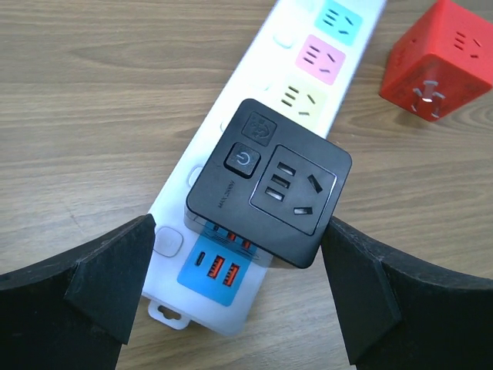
If the image were rotated 180 degrees, which side of the red cube plug would the power strip be on, left or right?
Answer:
right
Suppose a depth-based mist overlay is applied to the picture. Which of the black cube adapter or the red cube plug would be hidden more by the mist?
Answer:
the red cube plug
If the photo were rotated 180 degrees, would the red cube plug be to the left or right of the black cube adapter?
Answer:
left
If this photo were rotated 180 degrees, which would then sit nearer the bottom edge, the power strip or the black cube adapter?
Answer:
the power strip
